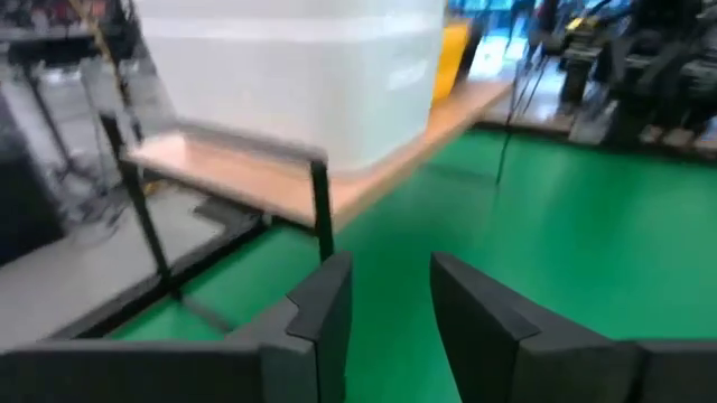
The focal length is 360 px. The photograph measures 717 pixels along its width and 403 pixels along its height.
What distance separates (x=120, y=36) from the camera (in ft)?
7.37

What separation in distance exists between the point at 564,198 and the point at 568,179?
0.07 metres

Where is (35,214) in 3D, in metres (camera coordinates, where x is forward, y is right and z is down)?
(1.883, -1.713, 0.049)

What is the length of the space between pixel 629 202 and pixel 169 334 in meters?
0.57

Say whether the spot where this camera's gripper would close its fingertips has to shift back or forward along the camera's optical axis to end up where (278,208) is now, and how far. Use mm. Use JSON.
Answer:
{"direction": "forward", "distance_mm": 96}

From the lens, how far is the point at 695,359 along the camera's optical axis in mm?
34

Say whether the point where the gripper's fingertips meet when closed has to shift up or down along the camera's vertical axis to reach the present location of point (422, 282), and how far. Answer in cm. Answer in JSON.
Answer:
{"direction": "down", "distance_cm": 6.1}

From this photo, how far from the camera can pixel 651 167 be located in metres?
0.58

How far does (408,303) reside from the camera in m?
0.35

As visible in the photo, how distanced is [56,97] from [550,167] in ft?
12.90

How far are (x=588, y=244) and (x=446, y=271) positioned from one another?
15.75 inches

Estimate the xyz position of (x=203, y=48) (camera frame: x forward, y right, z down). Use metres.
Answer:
(0.225, -0.099, -0.098)

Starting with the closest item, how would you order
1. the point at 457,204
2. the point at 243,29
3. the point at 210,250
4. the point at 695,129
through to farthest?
the point at 243,29, the point at 210,250, the point at 457,204, the point at 695,129

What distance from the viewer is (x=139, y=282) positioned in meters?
0.38

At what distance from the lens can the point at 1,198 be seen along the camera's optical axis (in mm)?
1755

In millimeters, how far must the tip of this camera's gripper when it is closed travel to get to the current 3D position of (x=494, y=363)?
44

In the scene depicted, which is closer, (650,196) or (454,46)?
(454,46)

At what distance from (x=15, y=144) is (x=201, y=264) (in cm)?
209.1

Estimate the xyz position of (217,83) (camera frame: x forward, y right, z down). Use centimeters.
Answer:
(23.4, -9.3, -7.9)

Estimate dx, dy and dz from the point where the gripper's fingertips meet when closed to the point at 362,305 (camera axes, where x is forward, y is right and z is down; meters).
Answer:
(0.243, -0.009, 0.078)

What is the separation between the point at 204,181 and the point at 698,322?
1.368 feet

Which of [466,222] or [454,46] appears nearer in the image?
[454,46]

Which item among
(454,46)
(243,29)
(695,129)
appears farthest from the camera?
(695,129)

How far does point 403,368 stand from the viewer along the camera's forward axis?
0.947 feet

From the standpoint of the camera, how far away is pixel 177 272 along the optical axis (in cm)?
37.9

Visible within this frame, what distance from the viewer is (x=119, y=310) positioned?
354 mm

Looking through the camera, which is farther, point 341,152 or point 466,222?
point 466,222
